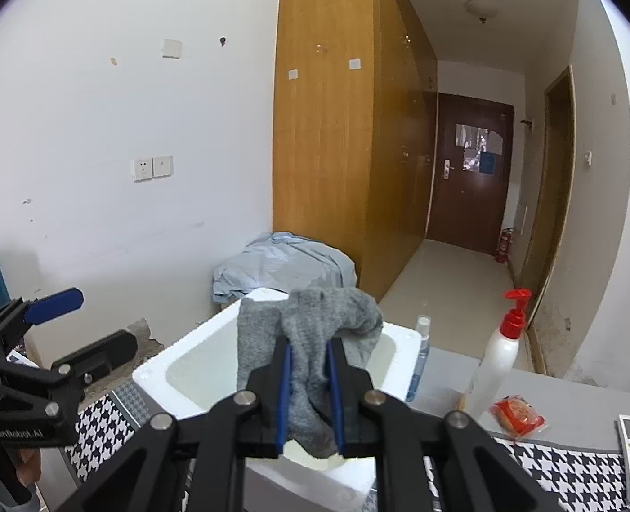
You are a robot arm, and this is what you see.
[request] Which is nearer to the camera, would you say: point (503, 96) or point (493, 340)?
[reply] point (493, 340)
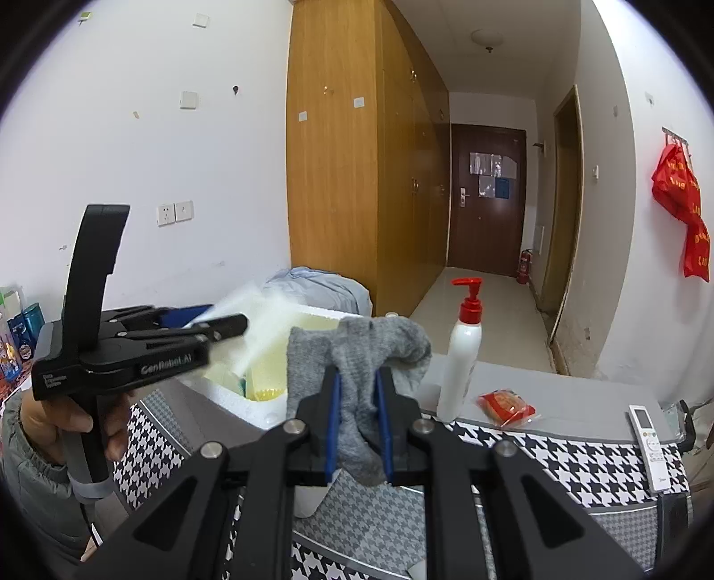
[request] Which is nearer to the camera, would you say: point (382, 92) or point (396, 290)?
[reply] point (382, 92)
